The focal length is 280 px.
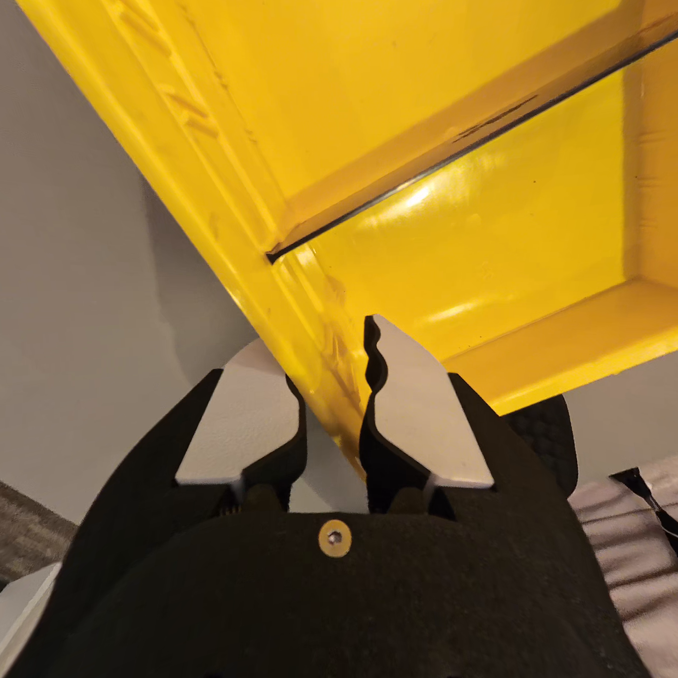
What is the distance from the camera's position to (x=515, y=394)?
6.67 inches

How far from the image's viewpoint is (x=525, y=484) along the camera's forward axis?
0.062m

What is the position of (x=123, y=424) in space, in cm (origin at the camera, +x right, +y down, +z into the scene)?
(-16.9, 6.7, 22.3)

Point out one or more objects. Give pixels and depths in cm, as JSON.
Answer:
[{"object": "empty yellow bin", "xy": [477, 256], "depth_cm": 17.7}]

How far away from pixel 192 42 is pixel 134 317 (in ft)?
0.479

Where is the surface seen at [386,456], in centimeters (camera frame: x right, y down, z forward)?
(1.1, 2.8, 6.9)

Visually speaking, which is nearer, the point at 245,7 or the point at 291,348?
the point at 291,348

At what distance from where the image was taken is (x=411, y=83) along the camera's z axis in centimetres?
13.6

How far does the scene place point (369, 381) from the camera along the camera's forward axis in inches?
4.28

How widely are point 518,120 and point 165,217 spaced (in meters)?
0.168

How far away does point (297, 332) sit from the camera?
101 mm

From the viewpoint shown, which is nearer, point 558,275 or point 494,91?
point 494,91

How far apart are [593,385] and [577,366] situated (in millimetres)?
102

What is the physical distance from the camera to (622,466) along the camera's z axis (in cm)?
28.3

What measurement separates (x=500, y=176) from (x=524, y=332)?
0.102 m

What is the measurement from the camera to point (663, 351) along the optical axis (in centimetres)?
15.8

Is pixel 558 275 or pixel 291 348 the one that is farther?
pixel 558 275

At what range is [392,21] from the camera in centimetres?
12.5
